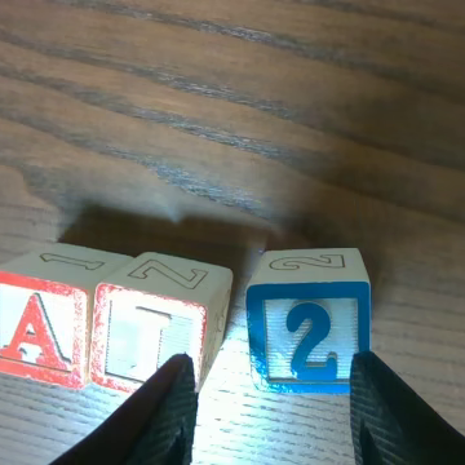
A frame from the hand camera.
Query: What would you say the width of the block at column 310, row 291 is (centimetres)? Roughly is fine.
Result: 3
